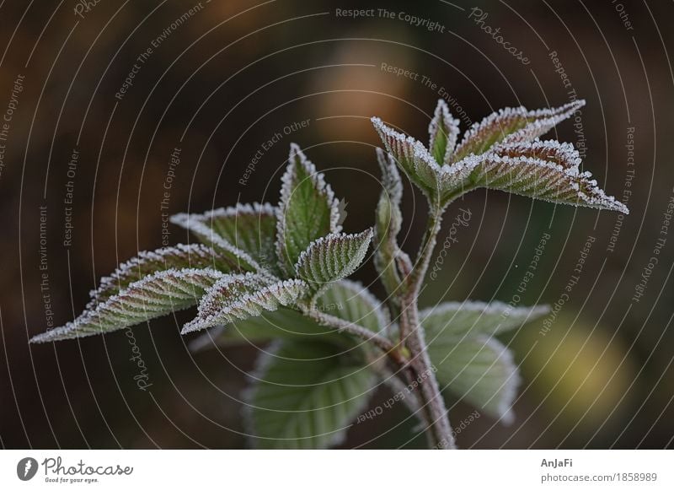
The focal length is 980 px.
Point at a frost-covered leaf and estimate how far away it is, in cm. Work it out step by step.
Pixel: (302, 325)
Endpoints: (189, 343), (380, 304)
Apparent size = sqrt((380 - 189)^2 + (343 - 304)^2) = 195 px
Physical size ≈ 4.4 cm
Depth = focal length * physical size / apparent size = 980 * 4.4 / 195 = 22.1 cm
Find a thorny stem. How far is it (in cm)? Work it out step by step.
Pixel: (418, 339)
Endpoints: (431, 204), (433, 447)
Apparent size = sqrt((433 - 431)^2 + (447 - 204)^2) = 243 px
Physical size ≈ 4.7 cm
Depth = focal length * physical size / apparent size = 980 * 4.7 / 243 = 19.0 cm
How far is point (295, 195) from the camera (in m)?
0.194
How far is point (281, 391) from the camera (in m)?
0.240
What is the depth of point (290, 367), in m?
0.238
